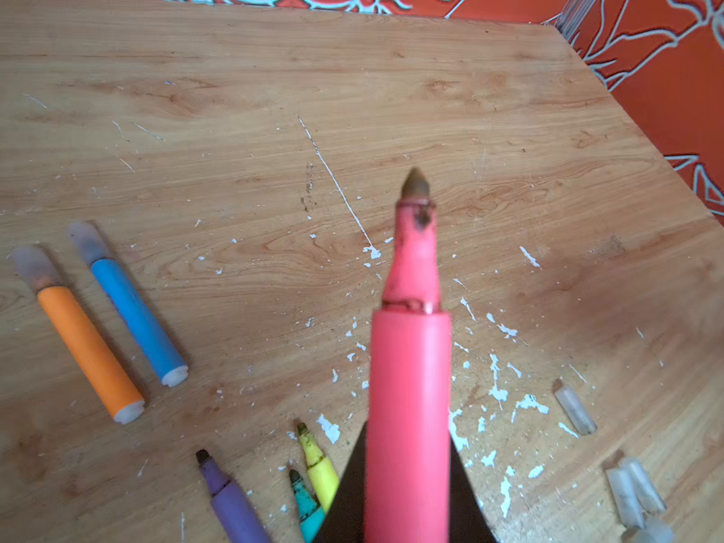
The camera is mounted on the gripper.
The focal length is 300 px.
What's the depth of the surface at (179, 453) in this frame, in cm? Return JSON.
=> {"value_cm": 21.0}
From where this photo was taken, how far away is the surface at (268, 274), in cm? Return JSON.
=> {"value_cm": 26.4}
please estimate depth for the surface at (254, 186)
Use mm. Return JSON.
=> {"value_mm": 297}
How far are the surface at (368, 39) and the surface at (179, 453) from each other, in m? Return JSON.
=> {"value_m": 0.483}
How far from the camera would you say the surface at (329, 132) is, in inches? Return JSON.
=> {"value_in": 13.4}
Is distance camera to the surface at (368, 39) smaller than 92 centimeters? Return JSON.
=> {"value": true}
